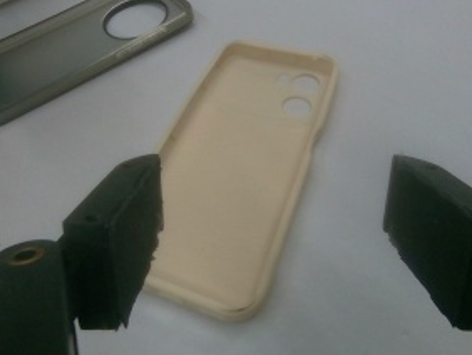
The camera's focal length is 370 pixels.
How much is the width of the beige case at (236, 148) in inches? The real-world width of the beige case at (236, 148) is close to 3.3 inches.
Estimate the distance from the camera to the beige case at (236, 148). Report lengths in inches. The distance between the lens and the beige case at (236, 148) is 8.3 inches.
